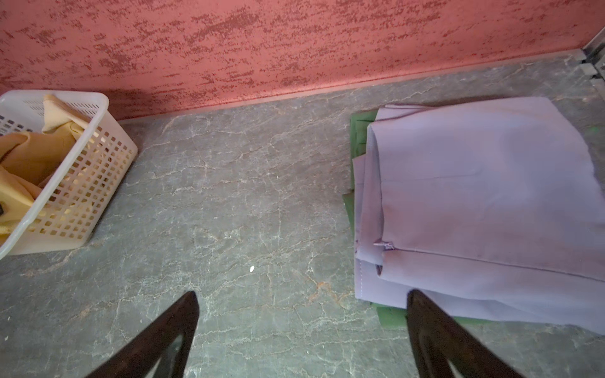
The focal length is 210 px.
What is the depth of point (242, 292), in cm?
27.9
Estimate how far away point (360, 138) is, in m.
0.30
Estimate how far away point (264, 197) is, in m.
0.33
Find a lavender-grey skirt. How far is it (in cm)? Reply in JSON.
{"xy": [474, 182], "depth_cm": 21.4}
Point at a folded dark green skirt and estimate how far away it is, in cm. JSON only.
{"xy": [359, 130], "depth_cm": 30.3}
